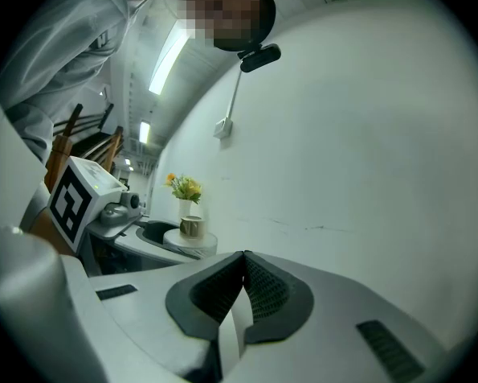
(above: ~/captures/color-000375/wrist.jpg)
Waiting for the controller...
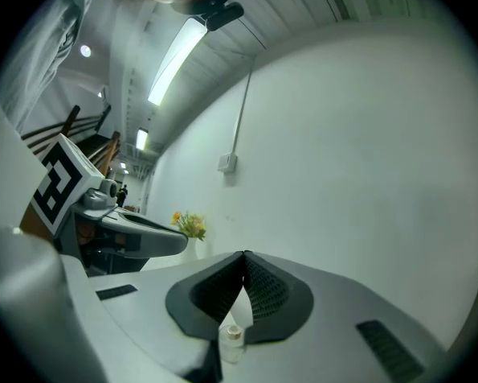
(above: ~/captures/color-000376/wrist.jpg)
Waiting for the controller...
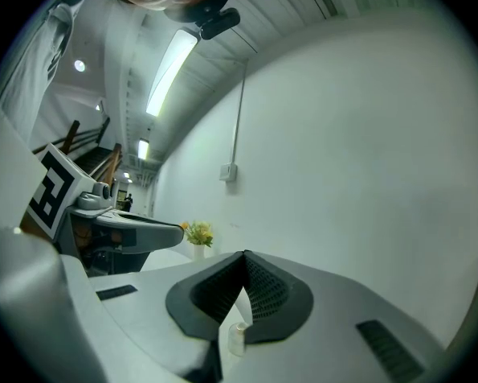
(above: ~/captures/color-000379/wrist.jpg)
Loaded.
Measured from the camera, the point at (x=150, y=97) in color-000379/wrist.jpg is 957 millimeters away.
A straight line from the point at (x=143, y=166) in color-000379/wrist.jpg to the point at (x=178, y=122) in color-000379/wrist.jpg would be 2568 millimeters long.
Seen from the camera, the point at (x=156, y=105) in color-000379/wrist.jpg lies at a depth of 1085 millimeters.
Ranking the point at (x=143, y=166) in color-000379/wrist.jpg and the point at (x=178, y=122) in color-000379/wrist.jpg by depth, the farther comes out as the point at (x=143, y=166) in color-000379/wrist.jpg.
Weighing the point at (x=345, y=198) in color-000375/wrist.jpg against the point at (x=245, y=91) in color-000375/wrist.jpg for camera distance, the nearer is the point at (x=345, y=198) in color-000375/wrist.jpg.
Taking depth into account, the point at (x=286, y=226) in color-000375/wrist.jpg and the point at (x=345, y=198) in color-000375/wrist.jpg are 153 millimeters apart.
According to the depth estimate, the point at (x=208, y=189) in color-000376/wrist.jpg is 710 millimeters from the camera.
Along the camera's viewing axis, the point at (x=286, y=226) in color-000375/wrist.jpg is 289 millimeters out.
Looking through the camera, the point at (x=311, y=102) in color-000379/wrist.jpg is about 372 millimeters away.
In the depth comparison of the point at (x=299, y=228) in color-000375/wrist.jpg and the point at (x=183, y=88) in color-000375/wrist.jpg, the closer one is the point at (x=299, y=228) in color-000375/wrist.jpg.
